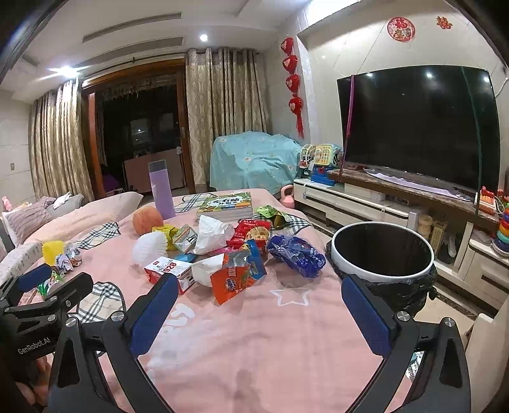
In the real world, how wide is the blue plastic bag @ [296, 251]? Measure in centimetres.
roughly 4.6 cm
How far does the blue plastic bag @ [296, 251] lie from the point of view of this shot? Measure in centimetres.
roughly 28.1 cm
